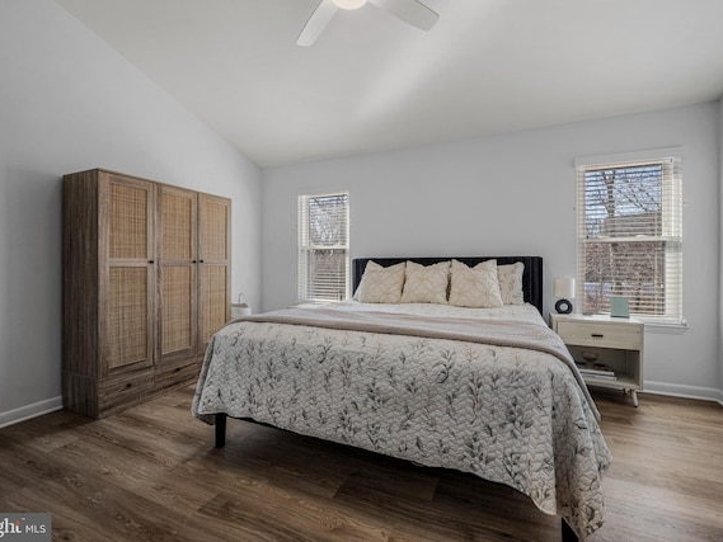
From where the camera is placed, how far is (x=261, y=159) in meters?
4.50

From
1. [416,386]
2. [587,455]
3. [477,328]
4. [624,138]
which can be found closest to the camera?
[587,455]

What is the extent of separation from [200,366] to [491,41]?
3.63 m

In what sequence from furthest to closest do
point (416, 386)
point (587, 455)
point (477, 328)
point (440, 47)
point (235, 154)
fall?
1. point (235, 154)
2. point (440, 47)
3. point (477, 328)
4. point (416, 386)
5. point (587, 455)

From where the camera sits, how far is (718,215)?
2.69 meters

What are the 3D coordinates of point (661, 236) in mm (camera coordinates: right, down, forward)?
(2564, -294, 2866)

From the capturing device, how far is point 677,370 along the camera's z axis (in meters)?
2.81

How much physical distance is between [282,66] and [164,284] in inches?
82.3

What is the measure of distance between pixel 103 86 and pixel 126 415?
2677mm

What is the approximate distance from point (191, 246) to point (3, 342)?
139cm

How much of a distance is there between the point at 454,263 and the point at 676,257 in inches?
71.9

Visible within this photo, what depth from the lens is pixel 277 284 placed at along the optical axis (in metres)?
4.65

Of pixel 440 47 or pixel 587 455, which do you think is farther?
pixel 440 47

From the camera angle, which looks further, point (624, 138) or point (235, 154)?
point (235, 154)

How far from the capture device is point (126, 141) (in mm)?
3140

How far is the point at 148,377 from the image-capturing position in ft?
9.20

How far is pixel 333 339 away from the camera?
1.78 m

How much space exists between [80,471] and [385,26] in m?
3.25

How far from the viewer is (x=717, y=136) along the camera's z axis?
8.85ft

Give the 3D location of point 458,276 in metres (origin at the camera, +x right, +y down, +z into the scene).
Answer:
(0.87, 0.04, 3.05)

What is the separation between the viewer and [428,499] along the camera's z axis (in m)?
1.60

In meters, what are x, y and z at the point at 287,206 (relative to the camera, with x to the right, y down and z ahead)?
(-0.97, -0.86, 4.56)

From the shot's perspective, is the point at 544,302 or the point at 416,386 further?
the point at 544,302
